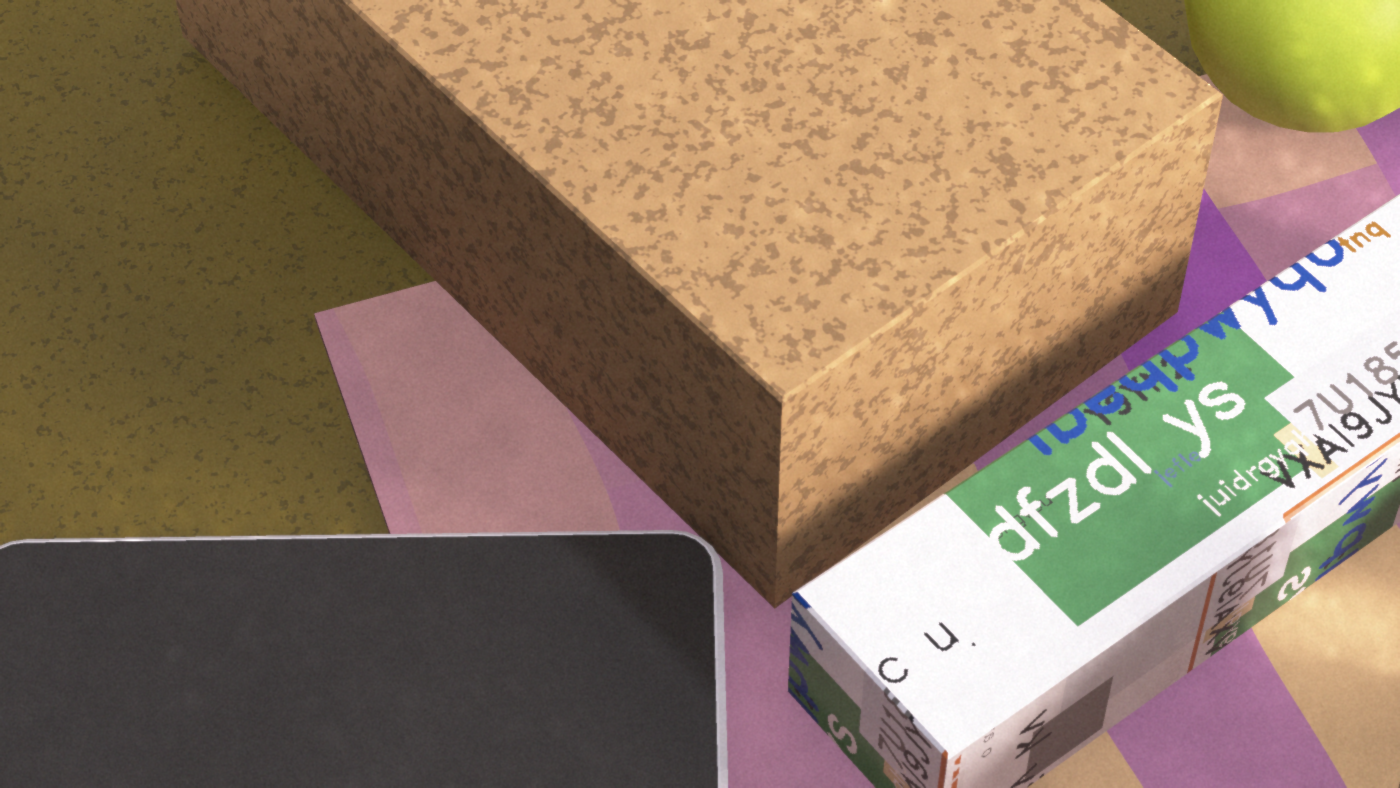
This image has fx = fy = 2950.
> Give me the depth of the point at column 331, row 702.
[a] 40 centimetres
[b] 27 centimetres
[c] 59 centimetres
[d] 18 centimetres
[c]
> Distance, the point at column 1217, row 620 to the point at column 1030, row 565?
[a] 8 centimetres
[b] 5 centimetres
[b]
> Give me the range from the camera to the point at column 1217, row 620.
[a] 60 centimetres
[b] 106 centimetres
[a]
